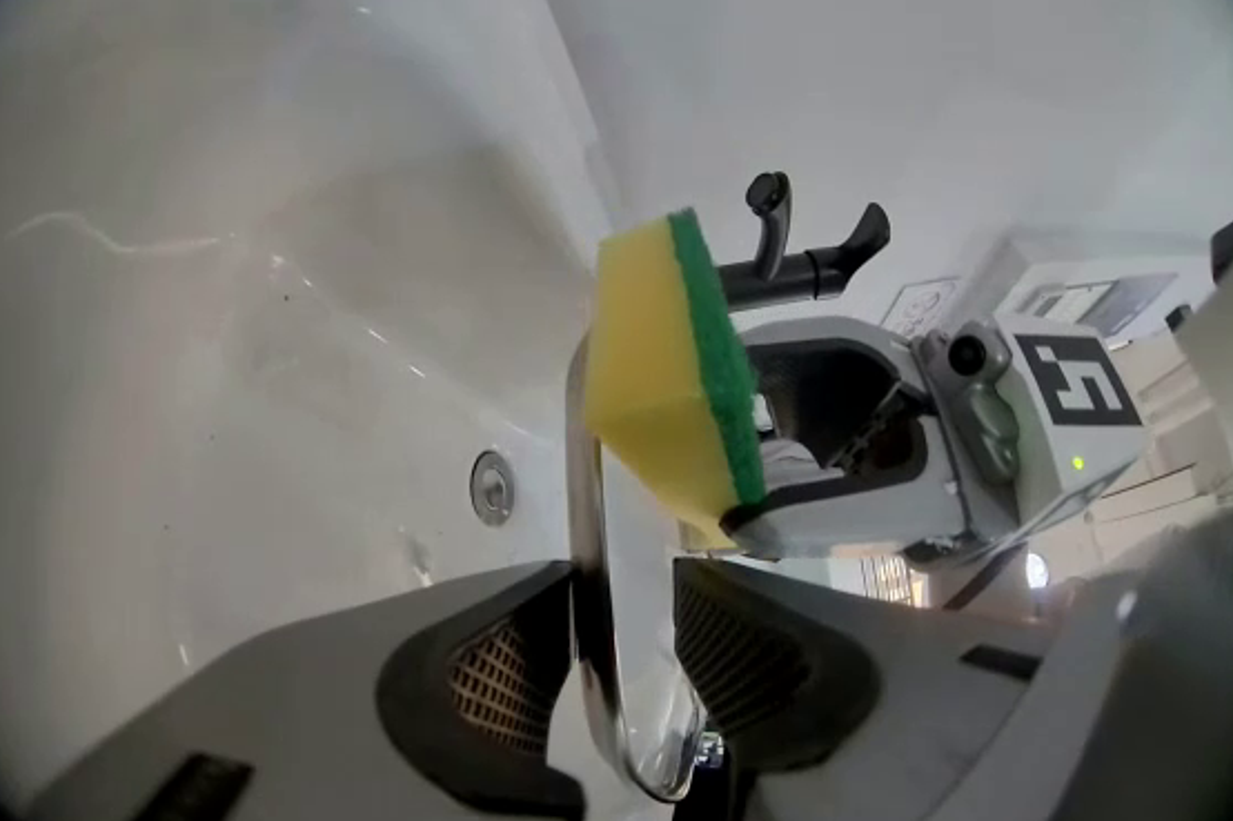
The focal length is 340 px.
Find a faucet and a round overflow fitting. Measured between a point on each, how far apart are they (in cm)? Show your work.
Faucet: at (813, 254), depth ≈ 20.6 cm
Round overflow fitting: at (492, 486), depth ≈ 20.9 cm
Difference across the image ≈ 26.8 cm
Depth difference = 20.9 − 20.6 = 0.3 cm
Distance = √(difference across the image² + depth difference²) = √(26.8² + 0.3²) = 26.8 cm
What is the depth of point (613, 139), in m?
0.222
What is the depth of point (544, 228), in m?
0.161
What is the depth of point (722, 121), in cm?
21.4
